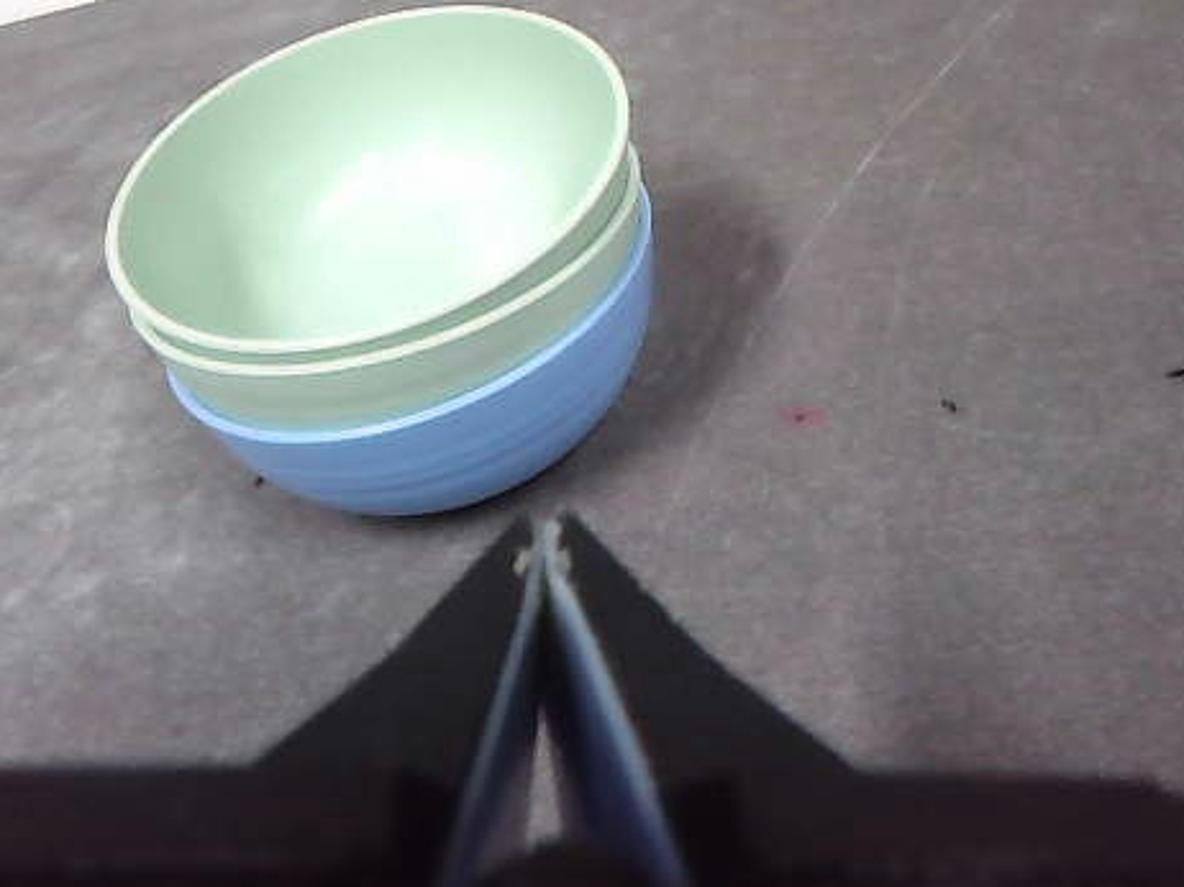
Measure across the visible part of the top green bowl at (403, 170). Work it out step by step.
Actual size ≈ 13.1 cm
Opposite edges: (112, 269), (627, 97)
Size in pixels = √((627 − 112)² + (269 − 97)²) = 543 px
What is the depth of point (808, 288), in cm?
34.6
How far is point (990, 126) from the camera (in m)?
0.383
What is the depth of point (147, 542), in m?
0.337
